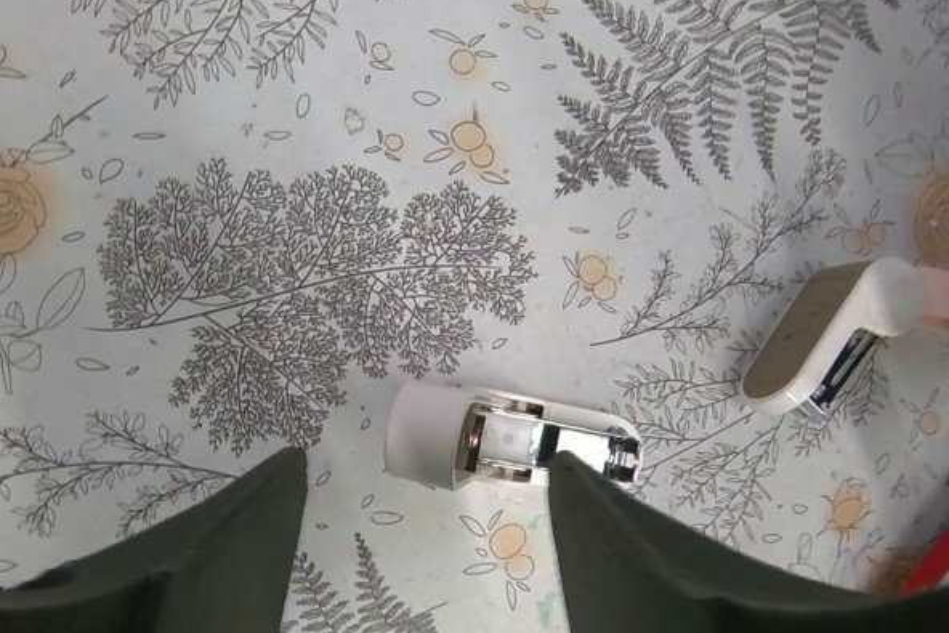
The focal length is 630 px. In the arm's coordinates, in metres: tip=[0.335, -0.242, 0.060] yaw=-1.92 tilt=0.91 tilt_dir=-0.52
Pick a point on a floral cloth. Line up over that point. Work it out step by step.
Floral cloth: pixel (223, 215)
Spot straight below the gripper: (393, 445)
Error right in the image ≈ -0.052 m
Error up in the image ≈ 0.069 m
Image right, in the arm's axes = (cos(yaw), sin(yaw)) = (cos(-1.92), sin(-1.92)) = (-0.342, -0.940)
Image up, in the arm's axes = (-sin(yaw), cos(yaw)) = (0.940, -0.342)
Move = error right · image right + error up · image up = -0.052 · (-0.342, -0.940) + 0.069 · (0.940, -0.342) = (0.083, 0.025) m
Goal = tip + move = (0.335, -0.242) + (0.083, 0.025) = (0.418, -0.217) m
Distance to move = √(0.083² + 0.025²) = 0.087 m
Already lined up (within 0.02 m)? 0.087 ≥ 0.02, so no
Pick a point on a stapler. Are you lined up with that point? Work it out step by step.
Stapler: pixel (861, 303)
Spot straight below the gripper: (393, 445)
Error right in the image ≈ 0.147 m
Error up in the image ≈ 0.045 m
Image right, in the arm's axes = (cos(yaw), sin(yaw)) = (cos(-1.92), sin(-1.92)) = (-0.342, -0.940)
Image up, in the arm's axes = (-sin(yaw), cos(yaw)) = (0.940, -0.342)
Move = error right · image right + error up · image up = 0.147 · (-0.342, -0.940) + 0.045 · (0.940, -0.342) = (-0.008, -0.154) m
Goal = tip + move = (0.335, -0.242) + (-0.008, -0.154) = (0.327, -0.396) m
Distance to move = √((-0.008)² + (-0.154)²) = 0.154 m
Lined up (within 0.02 m)? 0.154 ≥ 0.02, so no
